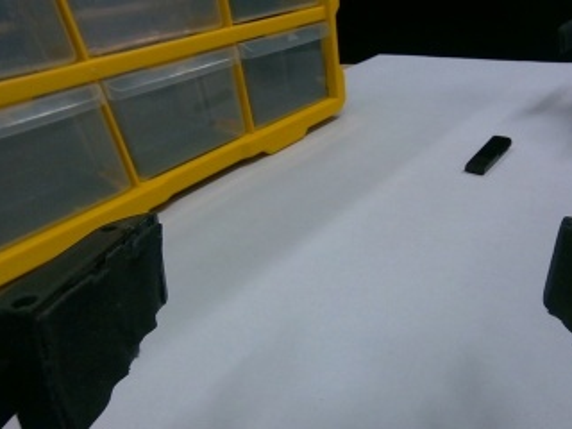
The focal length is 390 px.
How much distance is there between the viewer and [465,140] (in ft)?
1.18

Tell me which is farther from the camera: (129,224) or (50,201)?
(50,201)

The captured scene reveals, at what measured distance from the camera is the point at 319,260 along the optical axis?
24.4 centimetres

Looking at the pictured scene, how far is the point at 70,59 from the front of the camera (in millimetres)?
261

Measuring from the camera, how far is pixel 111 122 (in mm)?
288

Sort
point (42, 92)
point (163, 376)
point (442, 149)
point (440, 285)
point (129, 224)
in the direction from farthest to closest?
1. point (442, 149)
2. point (42, 92)
3. point (440, 285)
4. point (163, 376)
5. point (129, 224)

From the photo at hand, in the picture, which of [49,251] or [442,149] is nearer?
[49,251]

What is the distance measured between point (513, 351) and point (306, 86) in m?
0.33

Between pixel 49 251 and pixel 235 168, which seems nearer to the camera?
pixel 49 251

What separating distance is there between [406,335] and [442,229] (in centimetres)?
9.3

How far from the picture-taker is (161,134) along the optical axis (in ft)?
1.04

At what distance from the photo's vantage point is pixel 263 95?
37.6 cm

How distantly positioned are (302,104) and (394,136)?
0.10m

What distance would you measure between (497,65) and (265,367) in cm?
58.0

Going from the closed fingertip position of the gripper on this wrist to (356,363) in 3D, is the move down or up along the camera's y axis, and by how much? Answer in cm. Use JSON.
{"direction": "down", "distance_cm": 6.2}

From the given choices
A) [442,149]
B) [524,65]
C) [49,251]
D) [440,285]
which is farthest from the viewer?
[524,65]

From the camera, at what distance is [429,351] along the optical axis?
177 mm

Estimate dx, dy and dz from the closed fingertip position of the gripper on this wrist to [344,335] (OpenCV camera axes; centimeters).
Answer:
(1.0, 5.3, 8.1)

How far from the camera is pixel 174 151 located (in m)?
0.33

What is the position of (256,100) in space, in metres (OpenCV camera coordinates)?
(-0.027, -0.108, 0.373)

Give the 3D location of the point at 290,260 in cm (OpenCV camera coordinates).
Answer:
(0.3, 2.9, 24.8)

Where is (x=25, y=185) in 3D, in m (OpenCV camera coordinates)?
(-0.168, -0.019, 0.265)

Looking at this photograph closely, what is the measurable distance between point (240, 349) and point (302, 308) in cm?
4.0

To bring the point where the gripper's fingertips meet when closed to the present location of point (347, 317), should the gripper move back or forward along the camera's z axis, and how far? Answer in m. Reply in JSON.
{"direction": "forward", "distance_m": 0.090}

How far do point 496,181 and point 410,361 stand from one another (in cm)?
18.4

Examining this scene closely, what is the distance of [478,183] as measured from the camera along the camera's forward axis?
29.3 centimetres

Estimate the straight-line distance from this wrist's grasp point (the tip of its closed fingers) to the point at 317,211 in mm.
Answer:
180
